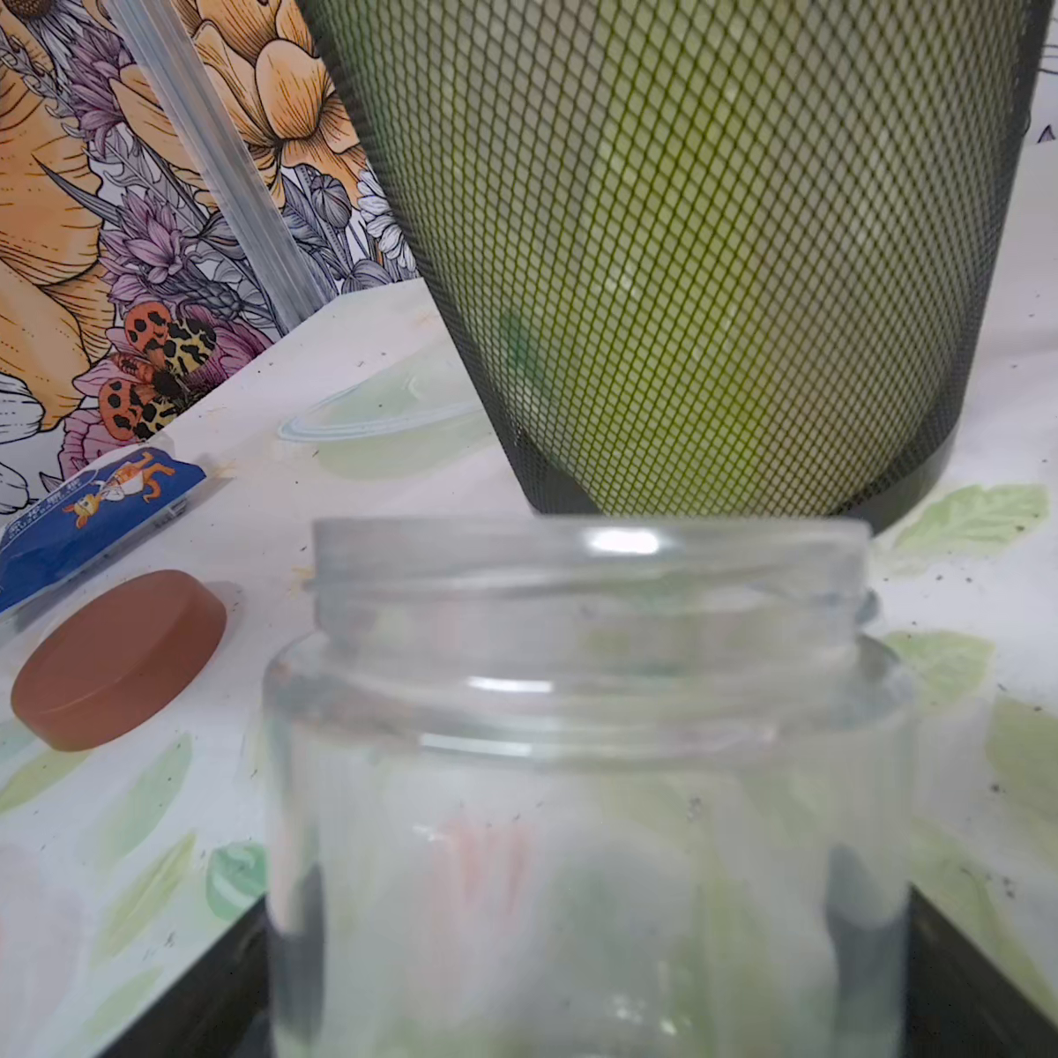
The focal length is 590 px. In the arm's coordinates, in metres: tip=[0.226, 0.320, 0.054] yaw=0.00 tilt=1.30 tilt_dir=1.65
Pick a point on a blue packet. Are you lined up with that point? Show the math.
Blue packet: pixel (75, 523)
Spot straight below the gripper: (657, 986)
Offset right in the image ≈ -0.324 m
Offset up in the image ≈ 0.229 m
Image right, in the arm's axes = (cos(yaw), sin(yaw)) = (cos(0.00), sin(0.00)) = (1.000, 0.000)
Image up, in the arm's axes = (-sin(yaw), cos(yaw)) = (0.000, 1.000)
Move = offset right × image right + offset up × image up = -0.324 × (1.000, 0.000) + 0.229 × (0.000, 1.000) = (-0.324, 0.229) m
Goal = tip + move = (0.226, 0.320) + (-0.324, 0.229) = (-0.098, 0.549) m
Length of the move = √((-0.324)² + 0.229²) = 0.397 m
Lined up (within 0.02 m)? 0.397 ≥ 0.02, so no
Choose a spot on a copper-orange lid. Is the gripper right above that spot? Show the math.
Copper-orange lid: pixel (119, 659)
Spot straight below the gripper: (657, 986)
Offset right in the image ≈ -0.207 m
Offset up in the image ≈ 0.112 m
Image right, in the arm's axes = (cos(yaw), sin(yaw)) = (cos(0.00), sin(0.00)) = (1.000, 0.000)
Image up, in the arm's axes = (-sin(yaw), cos(yaw)) = (0.000, 1.000)
Move = offset right × image right + offset up × image up = -0.207 × (1.000, 0.000) + 0.112 × (0.000, 1.000) = (-0.207, 0.112) m
Goal = tip + move = (0.226, 0.320) + (-0.207, 0.112) = (0.019, 0.432) m
Length of the move = √((-0.207)² + 0.112²) = 0.235 m
Lined up (within 0.02 m)? 0.235 ≥ 0.02, so no
